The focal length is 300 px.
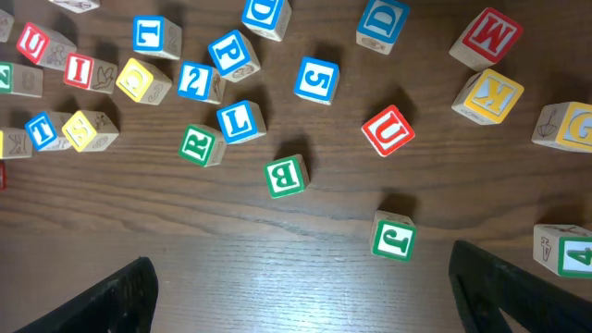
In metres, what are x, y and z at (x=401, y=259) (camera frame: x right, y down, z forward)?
(0.087, 0.076, 0.239)

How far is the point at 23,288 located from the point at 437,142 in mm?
485

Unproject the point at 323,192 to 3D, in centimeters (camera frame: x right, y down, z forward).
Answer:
(2.8, 2.6, 27.6)

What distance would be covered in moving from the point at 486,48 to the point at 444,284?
0.196m

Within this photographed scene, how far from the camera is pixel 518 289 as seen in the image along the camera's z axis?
0.066 meters

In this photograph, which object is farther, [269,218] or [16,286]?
[16,286]

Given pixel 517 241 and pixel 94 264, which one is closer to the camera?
pixel 517 241

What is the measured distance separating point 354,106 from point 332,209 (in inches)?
3.72

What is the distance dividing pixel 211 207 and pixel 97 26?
0.220 metres

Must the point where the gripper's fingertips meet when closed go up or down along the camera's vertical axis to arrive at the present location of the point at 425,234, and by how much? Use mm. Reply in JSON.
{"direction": "down", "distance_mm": 26}

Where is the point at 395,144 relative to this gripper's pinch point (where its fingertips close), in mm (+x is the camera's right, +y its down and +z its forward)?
(79, -50, 137)

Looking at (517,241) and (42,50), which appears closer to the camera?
(517,241)

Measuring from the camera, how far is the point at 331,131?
0.270 metres

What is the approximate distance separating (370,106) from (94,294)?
237 mm

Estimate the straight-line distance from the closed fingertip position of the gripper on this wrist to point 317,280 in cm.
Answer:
20.6

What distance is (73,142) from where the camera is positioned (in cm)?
28.8

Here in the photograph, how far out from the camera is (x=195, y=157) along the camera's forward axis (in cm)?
26.4

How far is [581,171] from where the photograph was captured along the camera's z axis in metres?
0.236

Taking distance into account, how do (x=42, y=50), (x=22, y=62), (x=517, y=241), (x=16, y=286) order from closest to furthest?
(x=517, y=241) < (x=42, y=50) < (x=22, y=62) < (x=16, y=286)

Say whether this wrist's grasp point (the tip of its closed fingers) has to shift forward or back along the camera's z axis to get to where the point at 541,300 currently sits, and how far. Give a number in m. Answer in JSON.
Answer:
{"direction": "back", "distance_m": 0.034}

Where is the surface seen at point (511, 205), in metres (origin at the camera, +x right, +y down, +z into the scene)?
(0.182, 0.034, 0.247)

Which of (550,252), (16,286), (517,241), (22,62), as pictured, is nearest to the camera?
(550,252)

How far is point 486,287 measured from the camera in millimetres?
77

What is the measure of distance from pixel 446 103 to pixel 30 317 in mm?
513

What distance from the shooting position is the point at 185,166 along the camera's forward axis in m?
0.300

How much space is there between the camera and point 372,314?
10.94 inches

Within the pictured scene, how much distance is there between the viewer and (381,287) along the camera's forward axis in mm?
274
